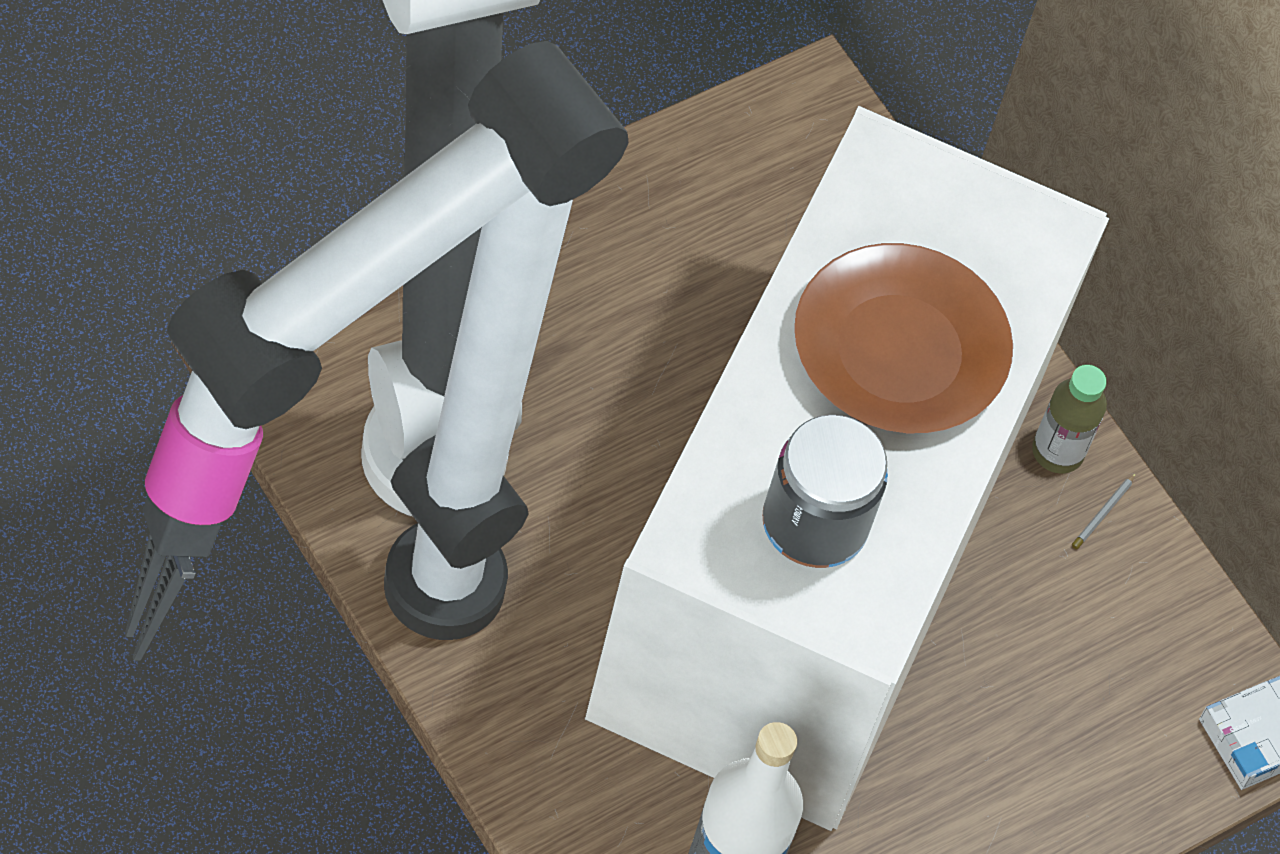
1. the depth at the surface at [426, 589]? Use feet. Digits only.
11.0
2. the depth at the surface at [521, 324]? Use feet. Digits only.
9.8
3. the depth at the bottle at [753, 801]? Use feet. Digits only.
10.1
